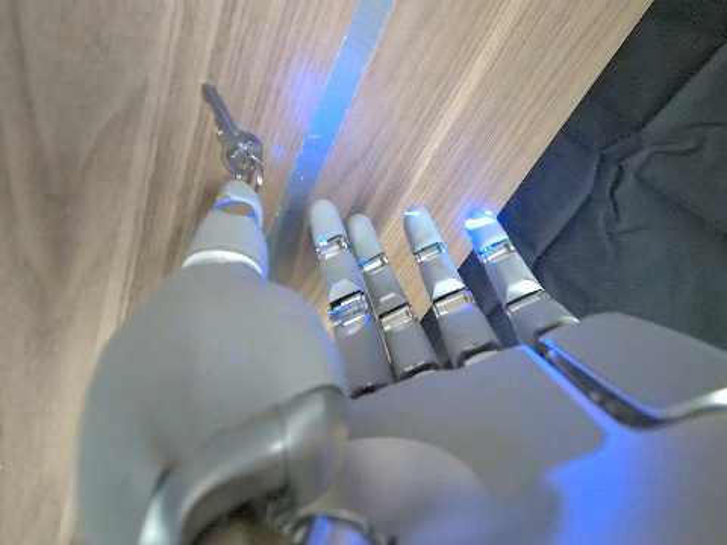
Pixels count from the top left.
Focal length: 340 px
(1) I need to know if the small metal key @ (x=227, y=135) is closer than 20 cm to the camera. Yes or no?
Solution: yes
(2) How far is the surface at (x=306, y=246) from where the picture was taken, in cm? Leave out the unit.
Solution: 22.6
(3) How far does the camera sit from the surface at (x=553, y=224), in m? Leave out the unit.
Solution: 0.379
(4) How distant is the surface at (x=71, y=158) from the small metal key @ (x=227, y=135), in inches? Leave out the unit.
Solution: 2.2
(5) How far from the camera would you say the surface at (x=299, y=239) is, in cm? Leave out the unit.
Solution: 21.8
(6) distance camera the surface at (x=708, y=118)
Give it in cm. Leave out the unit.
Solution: 31.3
